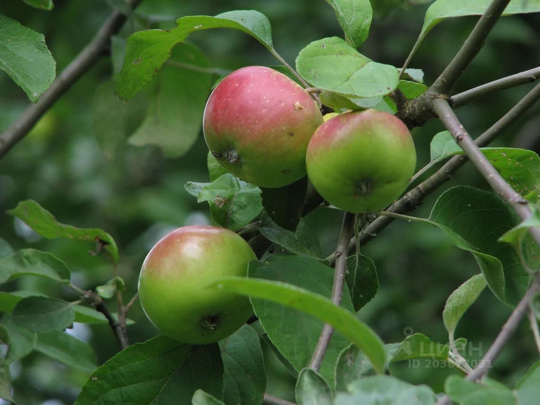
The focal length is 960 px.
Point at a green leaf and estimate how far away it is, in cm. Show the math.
Position in the image: (312, 309)
Edge pixels: (220, 278), (382, 345)
Size in pixels = √((382 - 220)² + (345 - 278)²) = 175 px
Real size ≈ 7.7 cm
Distance = focal length · real size / size in pixels = 960 · 7.7 / 175 = 42.2 cm
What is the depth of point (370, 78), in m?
0.491
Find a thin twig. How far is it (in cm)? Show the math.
Position in the image: (335, 288)
Edge pixels: (317, 370), (350, 213)
Size in pixels = √((350 - 317)² + (370 - 213)²) = 160 px
Real size ≈ 8.5 cm
Distance = focal length · real size / size in pixels = 960 · 8.5 / 160 = 51.0 cm
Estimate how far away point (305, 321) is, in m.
0.530
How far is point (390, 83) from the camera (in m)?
0.490
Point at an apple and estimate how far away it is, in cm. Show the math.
Position in the image: (261, 126)
Edge pixels: (235, 71), (288, 183)
Size in pixels = √((288 - 235)² + (183 - 71)²) = 124 px
Real size ≈ 6.9 cm
Distance = focal length · real size / size in pixels = 960 · 6.9 / 124 = 53.4 cm
